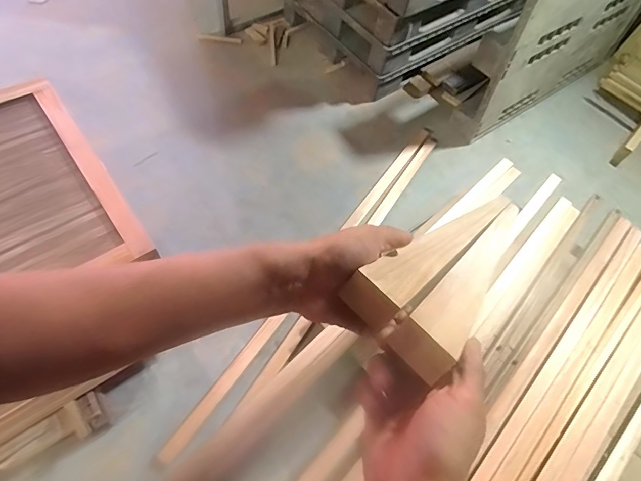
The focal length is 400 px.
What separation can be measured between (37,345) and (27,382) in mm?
33

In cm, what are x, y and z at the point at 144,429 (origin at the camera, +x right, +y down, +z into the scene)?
(-57.2, 61.6, 131.0)

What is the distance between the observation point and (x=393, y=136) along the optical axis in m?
1.91

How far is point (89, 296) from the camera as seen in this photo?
28.1 centimetres

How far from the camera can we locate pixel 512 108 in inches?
78.79

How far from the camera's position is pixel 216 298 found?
1.035 feet

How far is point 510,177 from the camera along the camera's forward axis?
5.434ft

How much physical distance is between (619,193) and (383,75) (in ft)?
4.00

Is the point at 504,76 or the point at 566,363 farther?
the point at 504,76

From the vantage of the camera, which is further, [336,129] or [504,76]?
[336,129]

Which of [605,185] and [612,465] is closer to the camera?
[612,465]

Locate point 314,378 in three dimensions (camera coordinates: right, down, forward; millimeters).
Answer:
(-18, 404, 1176)

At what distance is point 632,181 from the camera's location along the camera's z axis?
192.4 centimetres

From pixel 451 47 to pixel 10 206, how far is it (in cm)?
209.7

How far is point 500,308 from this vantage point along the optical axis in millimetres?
1330

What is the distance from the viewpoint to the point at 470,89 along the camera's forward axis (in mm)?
2043

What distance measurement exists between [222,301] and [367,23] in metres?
1.84

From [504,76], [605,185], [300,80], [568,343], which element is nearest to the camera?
[568,343]

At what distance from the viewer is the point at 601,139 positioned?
204.8 centimetres

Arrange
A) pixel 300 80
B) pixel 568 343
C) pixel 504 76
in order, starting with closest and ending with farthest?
pixel 568 343 < pixel 504 76 < pixel 300 80

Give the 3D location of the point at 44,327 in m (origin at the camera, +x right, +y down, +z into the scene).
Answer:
(-0.184, 0.058, 0.269)

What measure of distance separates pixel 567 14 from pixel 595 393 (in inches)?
58.04

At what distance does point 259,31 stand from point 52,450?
207.3cm
